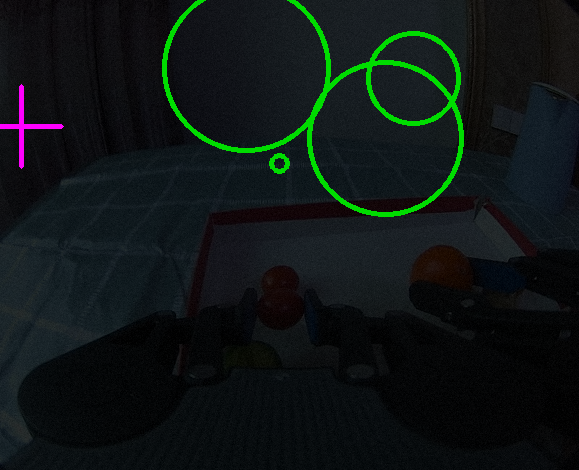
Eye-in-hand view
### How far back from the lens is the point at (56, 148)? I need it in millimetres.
581 mm

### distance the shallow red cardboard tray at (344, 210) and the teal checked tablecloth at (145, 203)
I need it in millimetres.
261 mm

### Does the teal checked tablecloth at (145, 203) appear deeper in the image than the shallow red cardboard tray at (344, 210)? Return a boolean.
true

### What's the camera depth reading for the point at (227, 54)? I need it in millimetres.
940 mm

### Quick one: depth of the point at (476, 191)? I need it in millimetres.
358 mm

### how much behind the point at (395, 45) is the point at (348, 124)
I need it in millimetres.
234 mm

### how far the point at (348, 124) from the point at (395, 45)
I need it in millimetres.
386 mm

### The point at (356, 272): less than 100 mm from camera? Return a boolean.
false

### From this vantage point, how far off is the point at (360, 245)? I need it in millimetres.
250 mm

